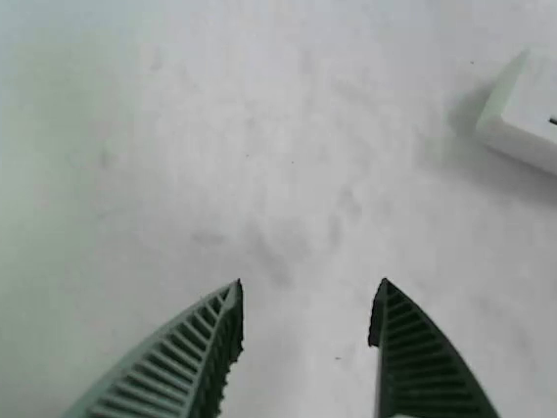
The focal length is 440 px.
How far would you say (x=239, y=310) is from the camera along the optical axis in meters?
0.126

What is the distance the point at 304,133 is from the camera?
0.191m

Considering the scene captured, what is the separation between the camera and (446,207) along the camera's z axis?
17.9 cm

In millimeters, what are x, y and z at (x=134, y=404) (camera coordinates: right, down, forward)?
(-28, 38, 84)

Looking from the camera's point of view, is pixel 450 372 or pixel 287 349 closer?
pixel 450 372

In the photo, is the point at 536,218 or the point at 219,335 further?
the point at 536,218

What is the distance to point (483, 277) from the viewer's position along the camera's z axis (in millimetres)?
174

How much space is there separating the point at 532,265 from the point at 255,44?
0.147 metres

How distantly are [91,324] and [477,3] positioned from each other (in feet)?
0.705

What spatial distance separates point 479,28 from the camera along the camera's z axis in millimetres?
186

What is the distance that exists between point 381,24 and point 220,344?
15.1cm

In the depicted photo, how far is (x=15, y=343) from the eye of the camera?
0.198 metres

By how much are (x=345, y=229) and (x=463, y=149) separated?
57 mm

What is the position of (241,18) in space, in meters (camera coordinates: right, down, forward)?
(-0.017, -0.087, 0.203)

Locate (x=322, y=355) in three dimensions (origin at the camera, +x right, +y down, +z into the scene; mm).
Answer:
(18, 59, 178)

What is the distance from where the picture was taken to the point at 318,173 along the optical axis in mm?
189

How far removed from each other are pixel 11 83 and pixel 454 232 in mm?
215

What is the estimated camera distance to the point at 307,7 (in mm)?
200

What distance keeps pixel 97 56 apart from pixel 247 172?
93 millimetres

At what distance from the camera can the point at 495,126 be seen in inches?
6.70
